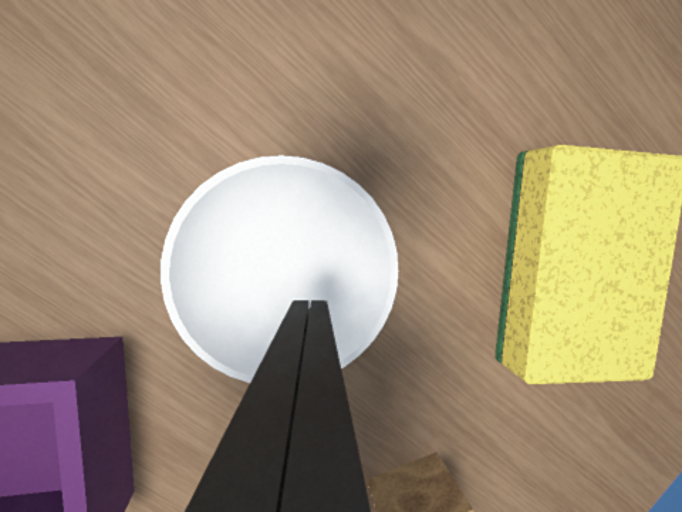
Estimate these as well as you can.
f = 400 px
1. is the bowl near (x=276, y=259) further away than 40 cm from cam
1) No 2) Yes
1)
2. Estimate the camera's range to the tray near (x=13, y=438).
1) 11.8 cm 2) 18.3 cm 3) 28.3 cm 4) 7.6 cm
2)
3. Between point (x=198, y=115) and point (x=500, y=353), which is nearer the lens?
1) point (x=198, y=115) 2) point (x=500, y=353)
1)
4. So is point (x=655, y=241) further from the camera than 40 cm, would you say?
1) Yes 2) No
2)
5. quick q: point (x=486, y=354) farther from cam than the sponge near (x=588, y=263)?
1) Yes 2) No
1)
